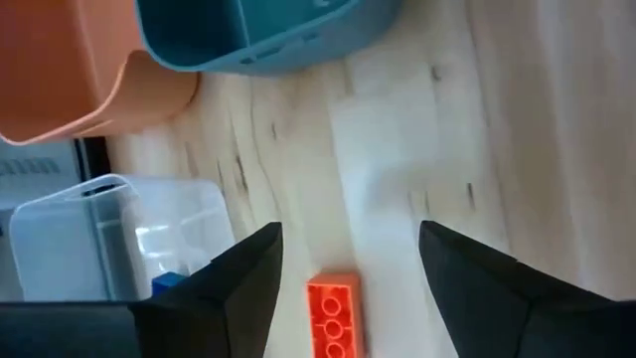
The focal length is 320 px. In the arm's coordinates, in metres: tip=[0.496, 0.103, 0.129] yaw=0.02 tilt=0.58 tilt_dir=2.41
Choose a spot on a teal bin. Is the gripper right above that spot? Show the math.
Teal bin: at (239, 36)
Where the gripper would land: (410, 215)
Gap right in the picture ≈ -0.116 m
Gap up in the picture ≈ 0.131 m
Picture right, in the arm's axes = (cos(yaw), sin(yaw)) = (cos(0.02), sin(0.02)) = (1.000, 0.020)
Picture up, in the arm's axes = (-sin(yaw), cos(yaw)) = (-0.020, 1.000)
Move = gap right × picture right + gap up × picture up = -0.116 × (1.000, 0.020) + 0.131 × (-0.020, 1.000) = (-0.119, 0.129) m
New position = tip + move = (0.496, 0.103) + (-0.119, 0.129) = (0.377, 0.232) m
Distance to move = √((-0.119)² + 0.129²) = 0.176 m
Lined up (within 0.02 m)? 0.176 ≥ 0.02, so no
